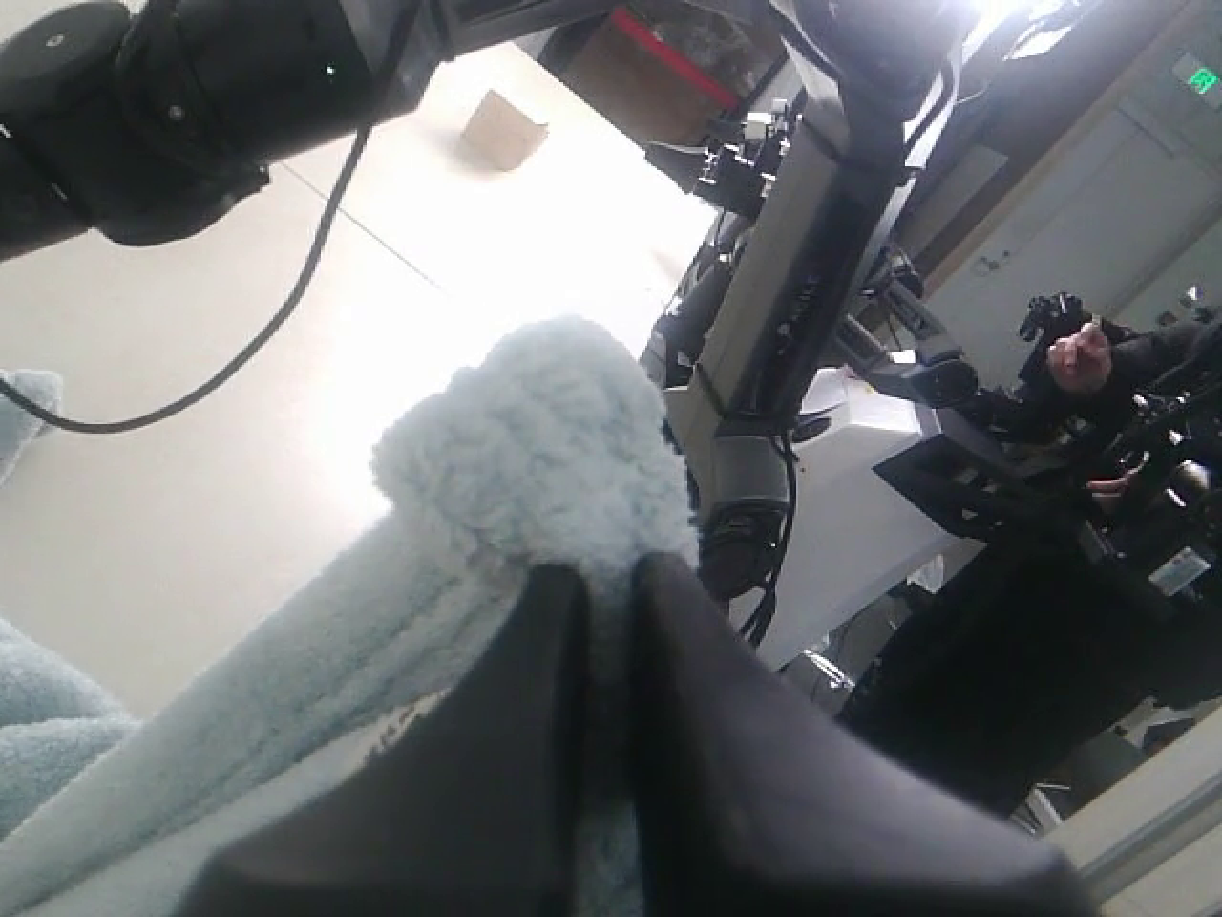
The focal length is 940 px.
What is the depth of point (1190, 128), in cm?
498.0
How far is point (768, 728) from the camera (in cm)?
7.6
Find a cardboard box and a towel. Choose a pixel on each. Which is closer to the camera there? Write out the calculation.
Cardboard box: at (501, 125), depth: about 128.0 cm
Towel: at (545, 430), depth: about 12.0 cm
Depths: 12.0 < 128.0
Answer: towel
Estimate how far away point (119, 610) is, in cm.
41.5
